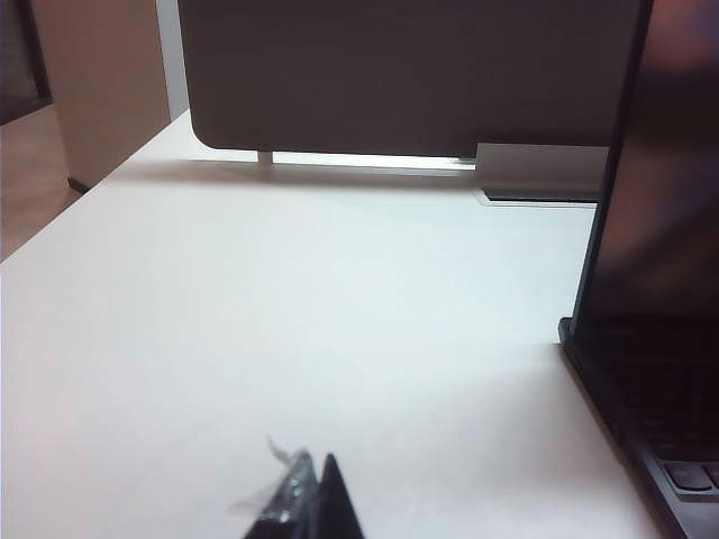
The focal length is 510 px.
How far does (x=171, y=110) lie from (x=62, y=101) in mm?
634

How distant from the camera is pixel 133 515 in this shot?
0.851 ft

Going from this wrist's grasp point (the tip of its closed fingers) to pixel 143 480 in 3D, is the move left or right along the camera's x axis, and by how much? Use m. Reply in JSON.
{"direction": "left", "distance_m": 0.114}

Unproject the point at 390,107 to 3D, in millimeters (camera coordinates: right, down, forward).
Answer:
(31, -236, 734)

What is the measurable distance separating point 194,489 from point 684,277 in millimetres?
345

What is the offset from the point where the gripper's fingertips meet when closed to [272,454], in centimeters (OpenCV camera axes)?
(-4.7, 6.9, 20.3)

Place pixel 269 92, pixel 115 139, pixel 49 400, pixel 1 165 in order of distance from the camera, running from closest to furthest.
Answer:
pixel 49 400
pixel 269 92
pixel 115 139
pixel 1 165

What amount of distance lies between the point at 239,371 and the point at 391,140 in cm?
49.4

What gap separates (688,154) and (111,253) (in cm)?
49.7

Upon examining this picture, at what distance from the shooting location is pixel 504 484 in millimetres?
286

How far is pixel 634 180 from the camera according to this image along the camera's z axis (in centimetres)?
33.4

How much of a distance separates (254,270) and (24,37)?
3.899 meters

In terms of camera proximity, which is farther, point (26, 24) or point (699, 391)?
point (26, 24)

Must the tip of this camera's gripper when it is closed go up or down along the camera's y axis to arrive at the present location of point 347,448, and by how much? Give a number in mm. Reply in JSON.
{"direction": "down", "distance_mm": 68}

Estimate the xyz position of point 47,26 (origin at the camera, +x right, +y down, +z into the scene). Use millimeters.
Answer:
(-1214, -925, 1925)

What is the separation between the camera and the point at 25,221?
205.5 centimetres

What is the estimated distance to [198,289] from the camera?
0.457m

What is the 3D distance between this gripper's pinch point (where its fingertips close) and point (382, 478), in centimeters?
20.7

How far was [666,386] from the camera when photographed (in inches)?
13.20

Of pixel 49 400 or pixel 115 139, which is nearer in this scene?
pixel 49 400

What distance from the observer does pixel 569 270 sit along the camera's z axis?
1.704 ft

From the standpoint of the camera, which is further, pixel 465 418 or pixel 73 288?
pixel 73 288

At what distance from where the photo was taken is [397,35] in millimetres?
688

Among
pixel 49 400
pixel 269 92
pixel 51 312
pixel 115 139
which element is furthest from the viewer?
pixel 115 139

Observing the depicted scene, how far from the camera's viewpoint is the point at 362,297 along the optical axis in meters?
0.457

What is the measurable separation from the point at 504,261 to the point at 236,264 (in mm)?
273

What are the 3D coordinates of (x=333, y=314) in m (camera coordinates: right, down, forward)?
(-0.030, 0.037, 0.429)
